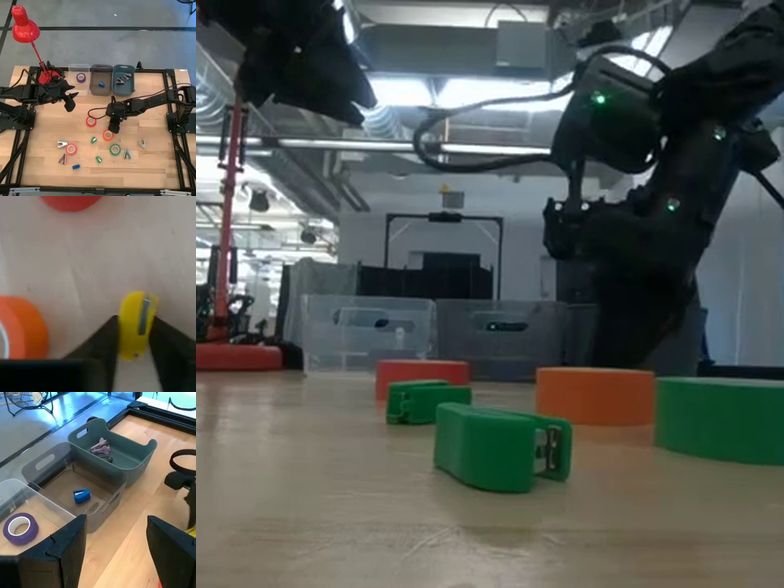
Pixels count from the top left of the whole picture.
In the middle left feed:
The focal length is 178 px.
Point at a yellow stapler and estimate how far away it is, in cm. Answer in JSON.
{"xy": [135, 324], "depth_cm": 9.8}
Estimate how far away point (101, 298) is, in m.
0.117
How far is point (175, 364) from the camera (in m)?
0.068
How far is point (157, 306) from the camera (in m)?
0.110
